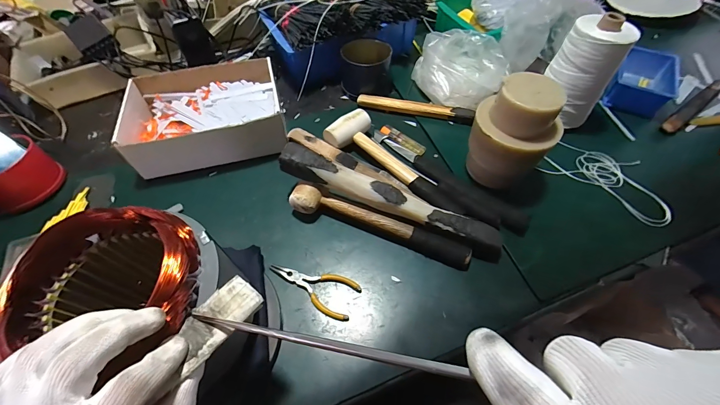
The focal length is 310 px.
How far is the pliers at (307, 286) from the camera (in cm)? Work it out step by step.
Edge pixels: (271, 264), (348, 320)
Actual span across the line of sight: about 12.3 cm
Span in pixels = sqrt((348 - 271)^2 + (320 - 264)^2) = 95 px
Depth = focal length * actual span / span in pixels = 310 * 12.3 / 95 = 40.1 cm
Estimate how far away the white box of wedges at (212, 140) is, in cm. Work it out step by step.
Edge pixels: (111, 141), (280, 107)
Actual span across the line of sight: about 29.7 cm
Span in pixels = sqrt((280 - 111)^2 + (141 - 107)^2) = 172 px
Depth = focal length * actual span / span in pixels = 310 * 29.7 / 172 = 53.5 cm
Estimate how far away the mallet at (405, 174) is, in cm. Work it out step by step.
Edge pixels: (331, 123), (500, 224)
Actual span across the line of sight: about 31.0 cm
Span in pixels = sqrt((500 - 331)^2 + (224 - 123)^2) = 197 px
Depth = focal length * actual span / span in pixels = 310 * 31.0 / 197 = 48.8 cm
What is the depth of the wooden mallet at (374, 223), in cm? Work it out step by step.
Edge pixels: (290, 192), (471, 258)
Actual span across the line of sight: about 26.7 cm
Span in pixels = sqrt((471 - 290)^2 + (258 - 192)^2) = 193 px
Depth = focal length * actual span / span in pixels = 310 * 26.7 / 193 = 42.9 cm
